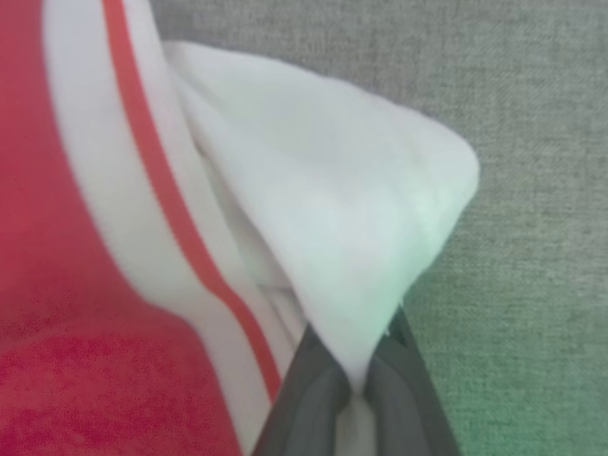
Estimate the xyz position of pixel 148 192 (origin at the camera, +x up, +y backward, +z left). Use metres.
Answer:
(0.008, -0.100, 0.035)

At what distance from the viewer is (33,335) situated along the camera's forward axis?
10.5 cm

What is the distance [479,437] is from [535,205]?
5.4cm

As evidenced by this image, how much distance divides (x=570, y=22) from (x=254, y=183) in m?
0.087

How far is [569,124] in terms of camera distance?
0.312ft

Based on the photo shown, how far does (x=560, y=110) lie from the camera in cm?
9.6

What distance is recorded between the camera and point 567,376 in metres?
0.092

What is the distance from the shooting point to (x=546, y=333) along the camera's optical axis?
0.093 m

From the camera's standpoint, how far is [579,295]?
9.3 cm

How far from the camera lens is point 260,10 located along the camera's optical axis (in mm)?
102

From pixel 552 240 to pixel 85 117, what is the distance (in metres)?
0.110

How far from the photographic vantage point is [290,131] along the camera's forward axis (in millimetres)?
93

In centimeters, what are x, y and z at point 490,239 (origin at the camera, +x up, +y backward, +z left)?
(-0.3, -9.5, -4.3)

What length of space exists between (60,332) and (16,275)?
0.016m

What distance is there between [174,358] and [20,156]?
58mm

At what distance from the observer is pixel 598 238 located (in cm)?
9.3

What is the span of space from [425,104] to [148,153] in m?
0.065

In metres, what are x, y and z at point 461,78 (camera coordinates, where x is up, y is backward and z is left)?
(0.036, -0.098, -0.038)
